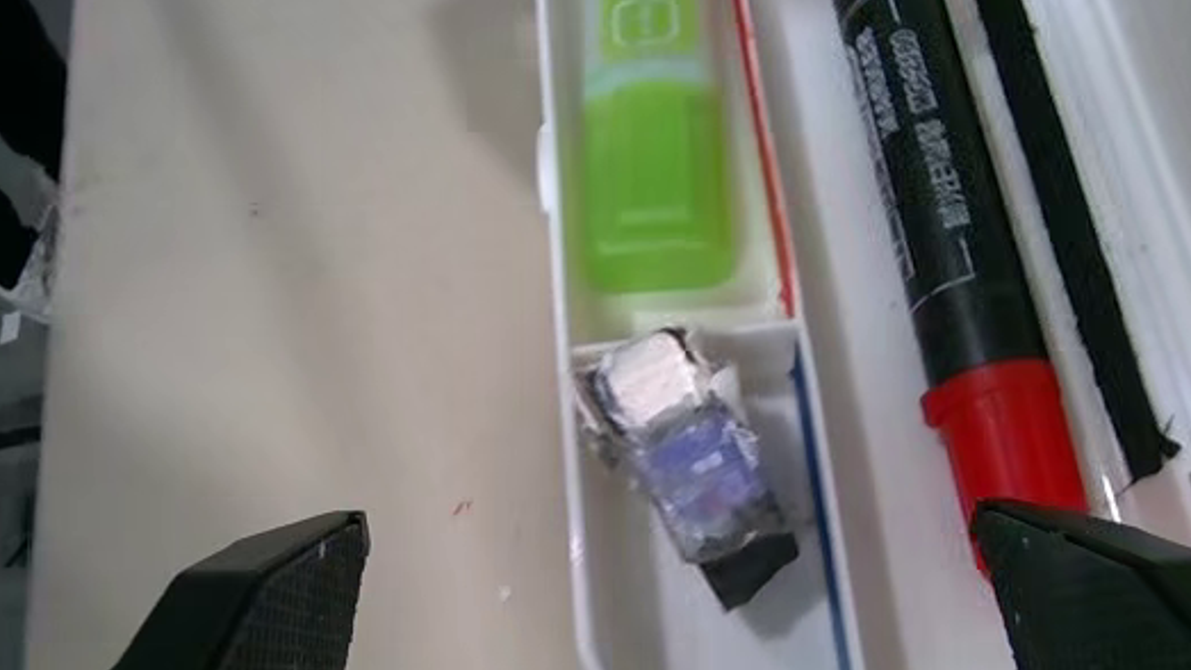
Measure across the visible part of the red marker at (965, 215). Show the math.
Actual size ≈ 1.7 cm
Edges: (895, 233), (1006, 205)
Apparent size = √((1006 - 895)² + (233 - 205)²) = 114 px
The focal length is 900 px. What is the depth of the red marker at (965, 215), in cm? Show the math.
Distance from the camera = focal length · actual size / apparent size = 900 · 1.7 / 114 = 13.4 cm
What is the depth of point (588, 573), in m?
0.14
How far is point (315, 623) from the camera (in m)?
0.08
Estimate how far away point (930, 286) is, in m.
0.14
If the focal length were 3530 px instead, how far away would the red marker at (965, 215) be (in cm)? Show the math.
Distance from the camera = focal length · actual size / apparent size = 3530 · 1.7 / 114 = 52.6 cm
